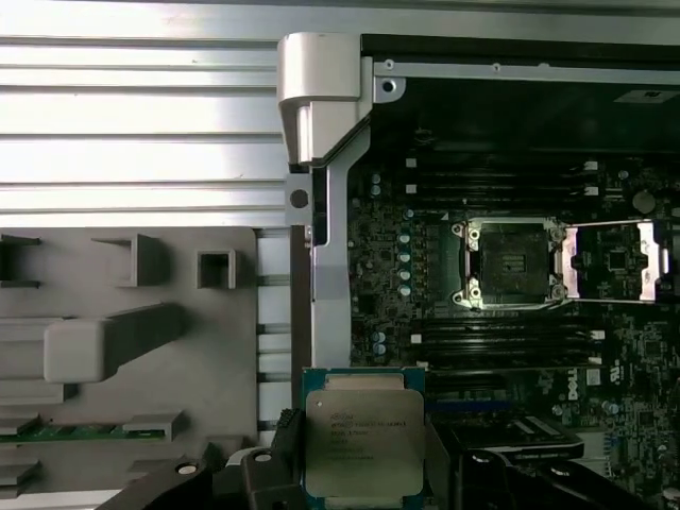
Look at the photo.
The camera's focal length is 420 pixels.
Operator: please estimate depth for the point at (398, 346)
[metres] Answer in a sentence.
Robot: The camera sees the point at (398, 346) at a depth of 0.335 metres.
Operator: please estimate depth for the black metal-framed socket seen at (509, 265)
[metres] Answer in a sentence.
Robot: The camera sees the black metal-framed socket seen at (509, 265) at a depth of 0.342 metres.
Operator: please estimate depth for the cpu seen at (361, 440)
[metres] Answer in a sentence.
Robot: The camera sees the cpu seen at (361, 440) at a depth of 0.150 metres.
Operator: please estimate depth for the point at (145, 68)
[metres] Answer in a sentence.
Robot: The camera sees the point at (145, 68) at a depth of 0.346 metres.
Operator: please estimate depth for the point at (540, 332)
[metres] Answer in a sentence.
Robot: The camera sees the point at (540, 332) at a depth of 0.342 metres.
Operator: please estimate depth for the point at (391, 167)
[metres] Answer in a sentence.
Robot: The camera sees the point at (391, 167) at a depth of 0.340 metres.
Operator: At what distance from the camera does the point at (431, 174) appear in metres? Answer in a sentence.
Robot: The distance from the camera to the point at (431, 174) comes out to 0.339 metres.
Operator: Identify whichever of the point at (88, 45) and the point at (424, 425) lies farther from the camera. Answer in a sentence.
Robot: Of the point at (88, 45) and the point at (424, 425), the one sitting further away is the point at (88, 45).
